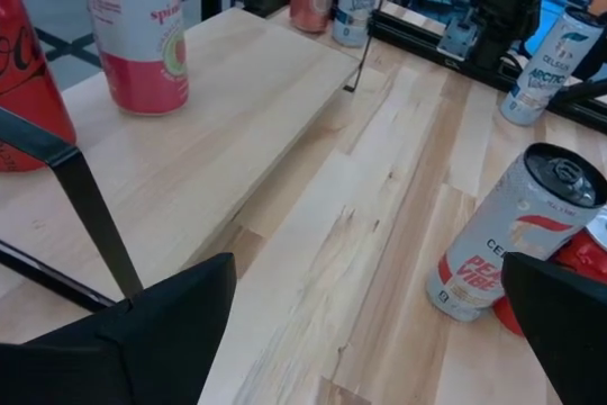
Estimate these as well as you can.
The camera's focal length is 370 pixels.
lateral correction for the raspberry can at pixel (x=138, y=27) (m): left: 0.160
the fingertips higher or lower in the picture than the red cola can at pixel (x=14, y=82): lower
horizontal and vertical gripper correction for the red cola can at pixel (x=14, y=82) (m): left: 0.203, then up: 0.051
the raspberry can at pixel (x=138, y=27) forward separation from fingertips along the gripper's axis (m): 0.205
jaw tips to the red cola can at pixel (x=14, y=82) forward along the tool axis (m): 0.130
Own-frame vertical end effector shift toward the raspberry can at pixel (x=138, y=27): up
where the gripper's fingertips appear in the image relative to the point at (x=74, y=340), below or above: above
